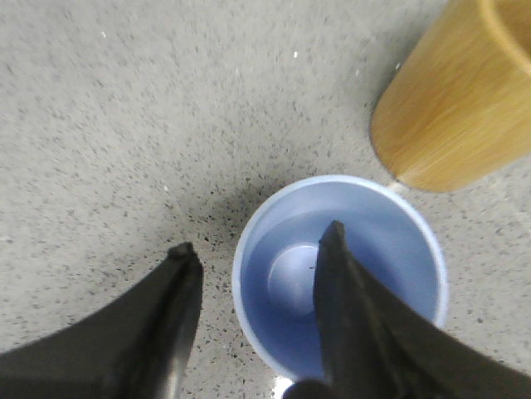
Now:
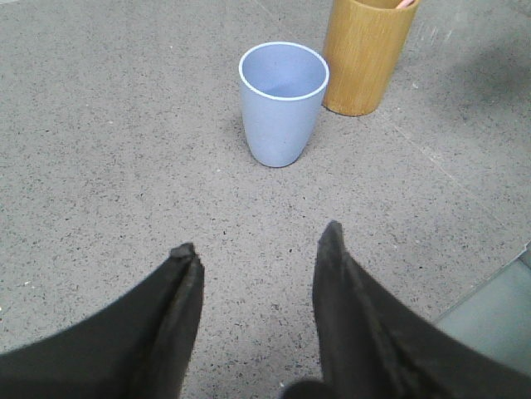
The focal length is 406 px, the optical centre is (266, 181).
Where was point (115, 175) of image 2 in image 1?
hidden
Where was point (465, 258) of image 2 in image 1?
out of view
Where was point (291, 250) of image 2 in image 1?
out of view
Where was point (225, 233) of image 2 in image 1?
out of view
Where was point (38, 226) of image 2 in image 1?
out of view
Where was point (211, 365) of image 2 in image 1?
out of view
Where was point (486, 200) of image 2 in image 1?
out of view
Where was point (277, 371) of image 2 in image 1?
out of view
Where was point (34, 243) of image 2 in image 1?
out of view
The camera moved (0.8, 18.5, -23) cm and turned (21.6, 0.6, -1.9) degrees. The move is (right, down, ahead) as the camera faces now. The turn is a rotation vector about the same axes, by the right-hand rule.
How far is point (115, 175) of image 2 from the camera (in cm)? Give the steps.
In image 1: hidden, so can't triangulate
Estimated depth ~ 40.6 cm
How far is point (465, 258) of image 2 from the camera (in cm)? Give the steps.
In image 1: out of view, so can't triangulate
Estimated depth ~ 37.1 cm
